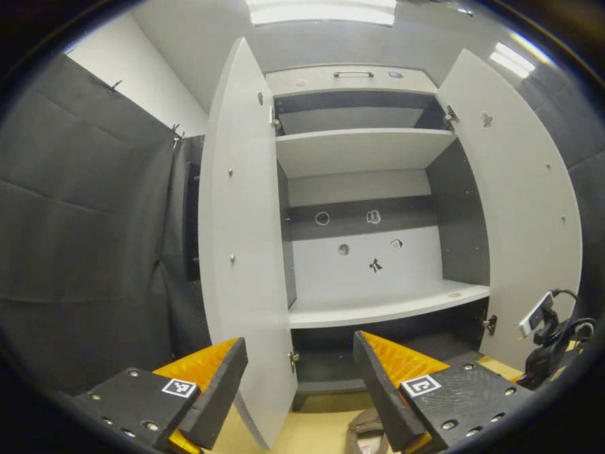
Input: which one is more distant the surface at (165, 132) or the shoe cabinet at (362, 150)
A) the shoe cabinet at (362, 150)
B) the surface at (165, 132)
Output: B
Input: Distance, the surface at (165, 132) to the shoe cabinet at (362, 150)?
A) 4339 millimetres
B) 2377 millimetres
C) 713 millimetres
D) 1302 millimetres
Output: D
Input: In this picture, how far from the camera is the surface at (269, 81)?
A) 548 millimetres
B) 325 millimetres
Output: A
Input: What distance separates the surface at (423, 232) from the camera?
A) 2620 millimetres
B) 681 millimetres
C) 1067 millimetres
D) 1672 millimetres
Output: B
Input: The surface at (189, 126) or the surface at (450, 193), which one's closer?
A) the surface at (450, 193)
B) the surface at (189, 126)
Output: A
Input: What is the depth value of the surface at (435, 107)?
A) 491 millimetres
B) 323 millimetres
Output: A
Input: What's the depth of the surface at (319, 383) in this frame?
A) 653 millimetres
B) 1070 millimetres
C) 398 millimetres
D) 243 millimetres
Output: C
